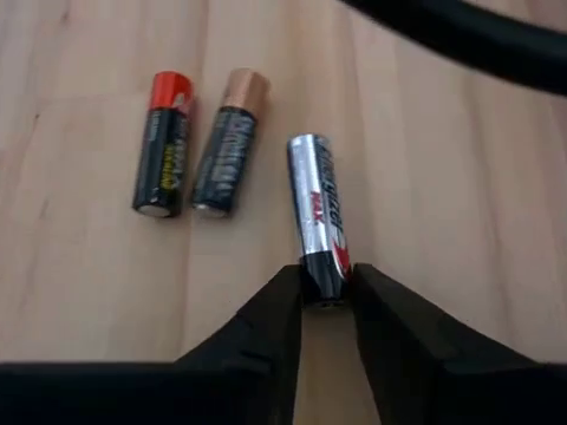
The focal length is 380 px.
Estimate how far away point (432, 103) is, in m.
0.121
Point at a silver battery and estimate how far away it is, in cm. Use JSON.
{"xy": [318, 217], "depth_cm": 10.1}
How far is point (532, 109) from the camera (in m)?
0.116
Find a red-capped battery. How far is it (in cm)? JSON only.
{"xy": [164, 159], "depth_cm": 11.7}
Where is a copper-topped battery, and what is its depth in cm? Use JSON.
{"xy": [222, 158], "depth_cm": 11.2}
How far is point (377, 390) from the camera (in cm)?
8.6
